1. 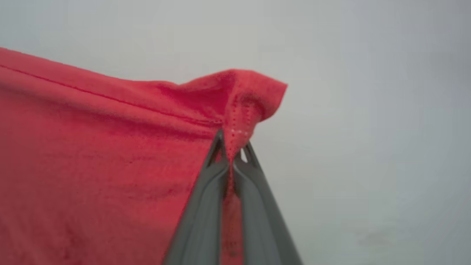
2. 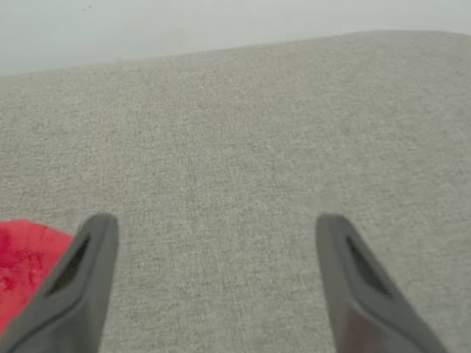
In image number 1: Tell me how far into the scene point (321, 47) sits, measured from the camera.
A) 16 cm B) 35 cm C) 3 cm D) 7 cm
B
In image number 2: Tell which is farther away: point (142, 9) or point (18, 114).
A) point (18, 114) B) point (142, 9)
B
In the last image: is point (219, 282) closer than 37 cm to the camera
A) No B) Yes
B
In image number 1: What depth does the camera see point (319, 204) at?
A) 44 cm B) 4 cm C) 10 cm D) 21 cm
A
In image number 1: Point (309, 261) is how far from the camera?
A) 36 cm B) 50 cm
B
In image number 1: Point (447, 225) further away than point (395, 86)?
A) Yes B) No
A
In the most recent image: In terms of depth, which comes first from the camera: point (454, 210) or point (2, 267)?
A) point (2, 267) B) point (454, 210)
A
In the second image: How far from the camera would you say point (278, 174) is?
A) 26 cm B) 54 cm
A
